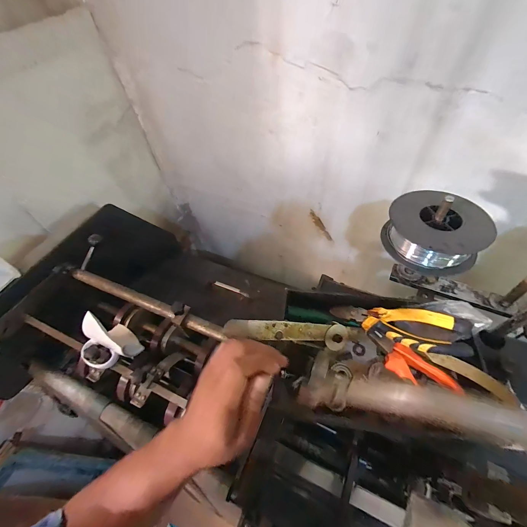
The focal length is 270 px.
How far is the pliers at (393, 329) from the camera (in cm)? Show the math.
Edge pixels: (331, 313), (473, 325)
Physical size across the view ≈ 17.4 cm
Size in the image = √((473 - 331)² + (325 - 313)²) = 143 px
Depth = focal length × physical size / size in the image = 270 × 17.4 / 143 = 32.9 cm
